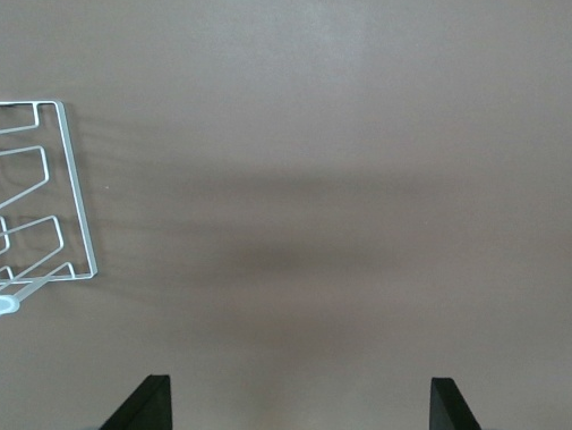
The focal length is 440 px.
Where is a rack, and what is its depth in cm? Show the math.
Pixel: (22, 212)
Edges: (31, 100), (31, 293)
Span in the image = 293 − 100 = 193 px
Real span ≈ 24.0 cm
Depth = focal length × real span ÷ span in the image = 440 × 24.0 ÷ 193 = 54.7 cm
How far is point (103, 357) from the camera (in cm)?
62.7
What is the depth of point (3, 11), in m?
0.50
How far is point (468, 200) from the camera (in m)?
0.59
